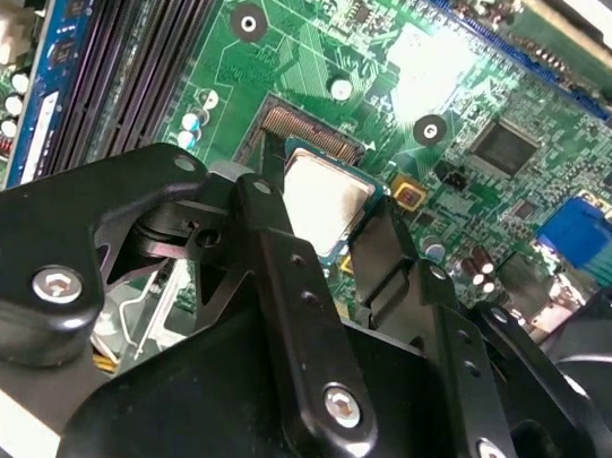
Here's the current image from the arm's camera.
How far away from the viewer does point <379, 355> sit? No need to be exact.
about 88 mm
What depth would a depth sensor at the camera report for point <442, 199>? No need to be exact.
about 184 mm
Let me check the distance from point <379, 355> to point <123, 31>. No need to be exact.
about 128 mm
What's the z-distance of point <123, 31> from the camera? No need to be exact.
about 142 mm
Checking: how far is point <96, 42> from point <255, 63>? No need to be exact.
about 52 mm
What's the camera depth reading for point <214, 22>? No need to be exact.
about 145 mm
